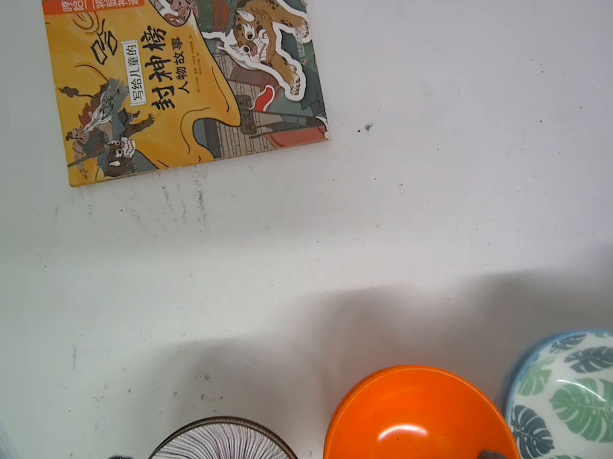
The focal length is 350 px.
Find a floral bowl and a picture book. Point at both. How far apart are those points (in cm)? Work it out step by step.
Floral bowl: pixel (605, 416), depth ≈ 25.0 cm
Picture book: pixel (184, 57), depth ≈ 31.9 cm
Difference in the image plane ≈ 42.3 cm
Depth difference = 31.9 − 25.0 = 6.9 cm
Distance = √(difference in the image plane² + depth difference²) = √(42.3² + 6.9²) = 42.9 cm
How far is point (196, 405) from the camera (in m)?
0.279
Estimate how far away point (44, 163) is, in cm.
31.3
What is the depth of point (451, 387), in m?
0.219
